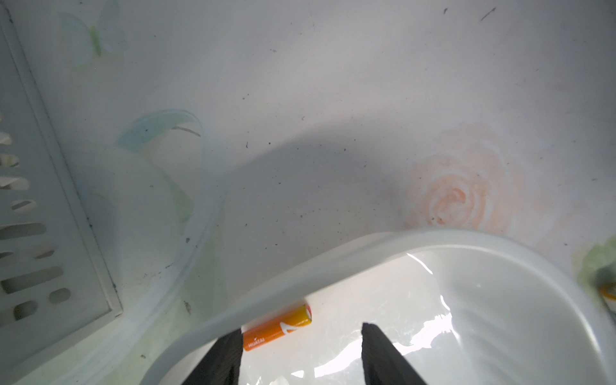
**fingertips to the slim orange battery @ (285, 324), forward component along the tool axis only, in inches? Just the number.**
0.9

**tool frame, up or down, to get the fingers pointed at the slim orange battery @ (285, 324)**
down

